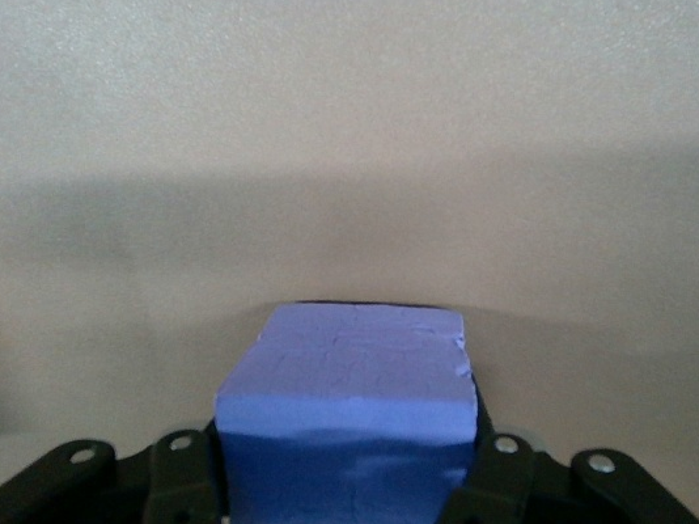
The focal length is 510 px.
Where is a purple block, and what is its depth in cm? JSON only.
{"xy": [346, 410], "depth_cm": 11.1}
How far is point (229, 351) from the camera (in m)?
0.179
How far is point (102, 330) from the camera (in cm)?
18.1
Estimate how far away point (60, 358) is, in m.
0.185
